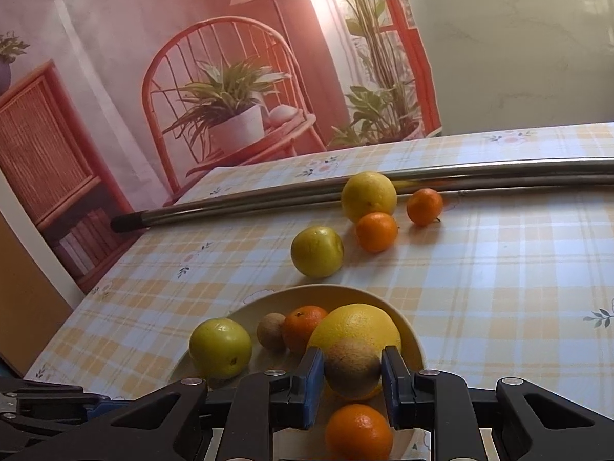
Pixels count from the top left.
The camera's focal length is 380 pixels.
Can I get the width of the big yellow fruit at (368, 191), in cm? Answer in JSON.
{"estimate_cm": 5.3}
The small brown round fruit at (268, 332) and the bowl: which of them is farther from the lens? Answer in JSON.
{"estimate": "small brown round fruit"}
